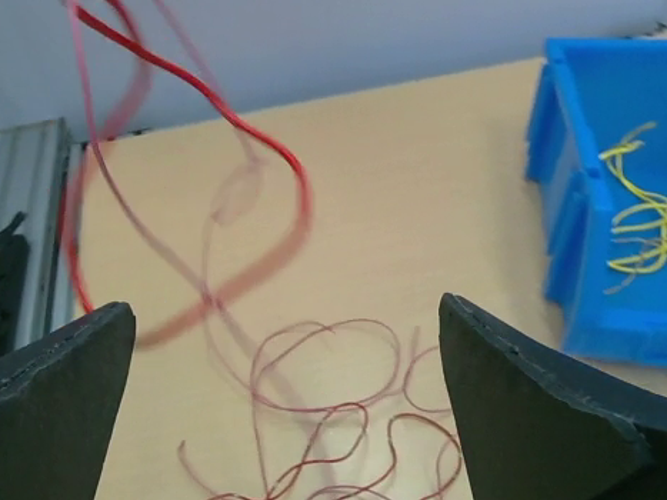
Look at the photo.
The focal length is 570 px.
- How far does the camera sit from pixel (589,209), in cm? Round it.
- Roughly 32 cm from the viewpoint.
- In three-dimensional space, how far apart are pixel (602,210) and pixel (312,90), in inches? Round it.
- 16 in
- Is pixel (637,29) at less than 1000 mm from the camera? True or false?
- True
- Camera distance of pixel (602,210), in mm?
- That's 306 mm.
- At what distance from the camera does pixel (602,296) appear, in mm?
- 320 mm.
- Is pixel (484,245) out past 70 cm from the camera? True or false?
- False
